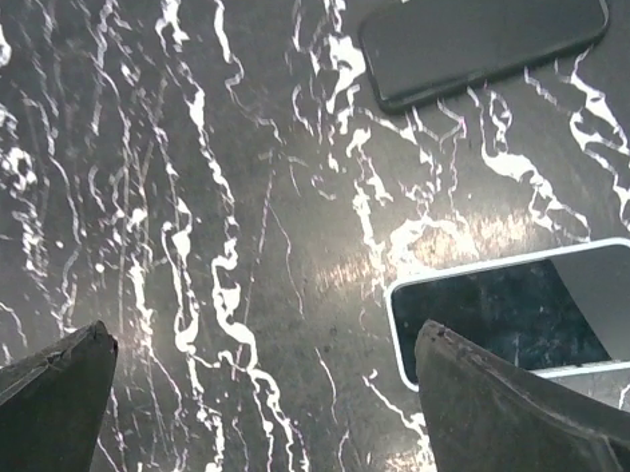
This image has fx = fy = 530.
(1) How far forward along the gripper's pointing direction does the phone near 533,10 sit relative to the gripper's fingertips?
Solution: 271mm
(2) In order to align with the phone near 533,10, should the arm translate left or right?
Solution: Right
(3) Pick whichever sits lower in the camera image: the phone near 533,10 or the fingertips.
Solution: The fingertips
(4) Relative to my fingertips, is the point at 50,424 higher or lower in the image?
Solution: Lower
